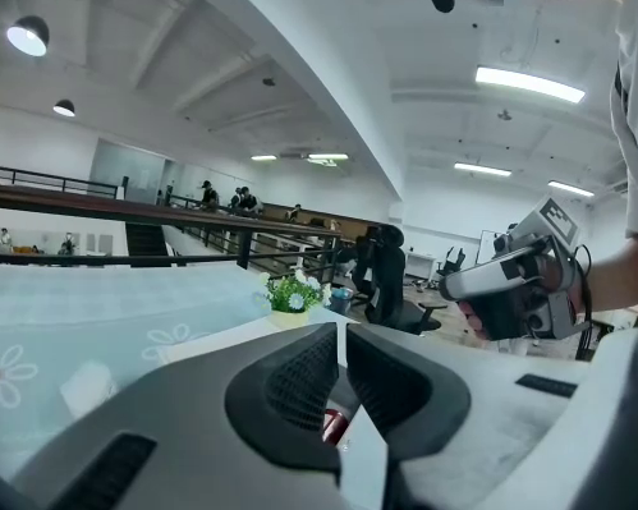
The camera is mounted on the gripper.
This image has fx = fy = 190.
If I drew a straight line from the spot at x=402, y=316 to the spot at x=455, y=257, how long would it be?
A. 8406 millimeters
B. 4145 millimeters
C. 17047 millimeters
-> B
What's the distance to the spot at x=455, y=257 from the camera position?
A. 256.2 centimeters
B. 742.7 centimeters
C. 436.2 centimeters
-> C
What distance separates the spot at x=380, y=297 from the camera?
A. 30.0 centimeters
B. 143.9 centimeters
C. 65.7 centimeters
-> B
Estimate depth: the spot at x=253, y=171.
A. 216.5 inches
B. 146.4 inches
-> A
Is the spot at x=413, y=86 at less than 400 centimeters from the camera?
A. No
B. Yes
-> B
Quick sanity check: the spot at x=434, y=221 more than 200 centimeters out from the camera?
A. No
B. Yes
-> B
